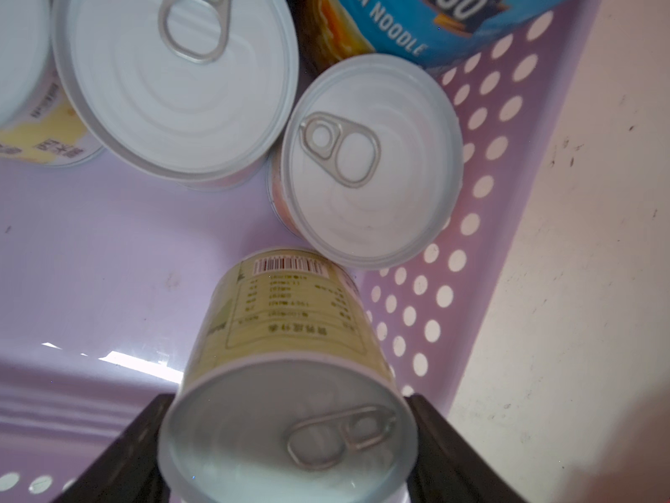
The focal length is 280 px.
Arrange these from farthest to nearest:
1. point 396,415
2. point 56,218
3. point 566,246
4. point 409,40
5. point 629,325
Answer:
point 629,325 → point 566,246 → point 56,218 → point 409,40 → point 396,415

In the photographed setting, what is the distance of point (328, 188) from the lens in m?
0.11

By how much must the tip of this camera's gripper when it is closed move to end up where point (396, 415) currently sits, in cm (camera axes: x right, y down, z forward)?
(2.7, -1.4, -2.5)

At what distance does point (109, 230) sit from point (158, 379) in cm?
8.6

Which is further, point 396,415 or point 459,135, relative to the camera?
point 459,135

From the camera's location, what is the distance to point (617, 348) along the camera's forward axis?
0.28 m

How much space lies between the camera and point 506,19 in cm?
9.2

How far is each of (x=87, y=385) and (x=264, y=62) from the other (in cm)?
18.3

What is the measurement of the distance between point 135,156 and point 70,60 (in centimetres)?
3.2

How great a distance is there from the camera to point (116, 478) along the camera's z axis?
0.191 feet

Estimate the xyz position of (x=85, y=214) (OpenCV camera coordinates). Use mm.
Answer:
(-130, -18, 130)

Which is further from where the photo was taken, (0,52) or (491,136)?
(491,136)

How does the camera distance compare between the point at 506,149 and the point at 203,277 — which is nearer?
the point at 506,149

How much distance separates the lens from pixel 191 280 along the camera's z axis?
0.501 ft

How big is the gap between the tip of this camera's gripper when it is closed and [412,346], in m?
0.06

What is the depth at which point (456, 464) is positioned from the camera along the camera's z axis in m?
0.07

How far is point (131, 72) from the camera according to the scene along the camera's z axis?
0.08 meters

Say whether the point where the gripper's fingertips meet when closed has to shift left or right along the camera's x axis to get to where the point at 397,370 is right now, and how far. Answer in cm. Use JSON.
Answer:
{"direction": "right", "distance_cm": 4.2}

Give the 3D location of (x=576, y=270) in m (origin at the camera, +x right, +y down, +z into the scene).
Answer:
(0.184, 0.014, 0.247)

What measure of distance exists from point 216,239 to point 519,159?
0.14 meters

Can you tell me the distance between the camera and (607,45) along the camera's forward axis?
0.22 m

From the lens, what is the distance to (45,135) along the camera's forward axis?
9.2cm

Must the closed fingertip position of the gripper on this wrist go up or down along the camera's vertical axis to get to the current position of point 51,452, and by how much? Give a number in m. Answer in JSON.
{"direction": "down", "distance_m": 0.052}

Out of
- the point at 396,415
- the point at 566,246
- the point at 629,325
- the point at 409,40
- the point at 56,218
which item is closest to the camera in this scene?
the point at 396,415

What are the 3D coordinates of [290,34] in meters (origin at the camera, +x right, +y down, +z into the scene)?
(-0.016, -0.069, 0.095)

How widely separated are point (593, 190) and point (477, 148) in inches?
6.84

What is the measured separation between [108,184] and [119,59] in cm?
7.5
